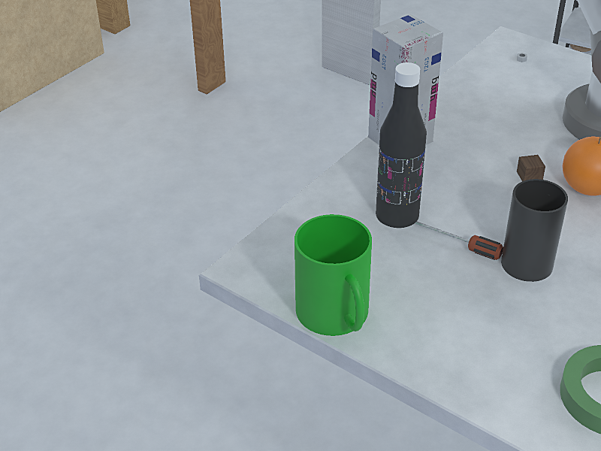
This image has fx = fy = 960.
the cube at column 530, row 167 depth ... 1.4 m.
the screwdriver at column 475, row 243 depth estimate ... 1.2 m.
dist the bottle at column 401, row 153 to the mug at column 332, row 285 ... 0.2 m.
measured depth of the mug at column 332, row 285 ... 1.1 m.
viewer distance to the bottle at column 401, row 153 ... 1.2 m.
